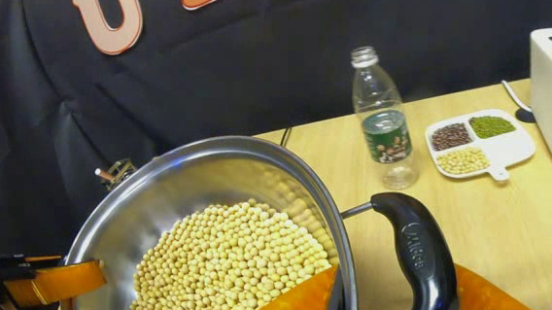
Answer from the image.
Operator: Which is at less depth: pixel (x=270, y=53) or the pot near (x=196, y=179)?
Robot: pot near (x=196, y=179)
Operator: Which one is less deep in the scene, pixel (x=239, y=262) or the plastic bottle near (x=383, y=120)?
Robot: pixel (x=239, y=262)
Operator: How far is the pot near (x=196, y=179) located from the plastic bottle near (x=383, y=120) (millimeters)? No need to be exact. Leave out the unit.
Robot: 227
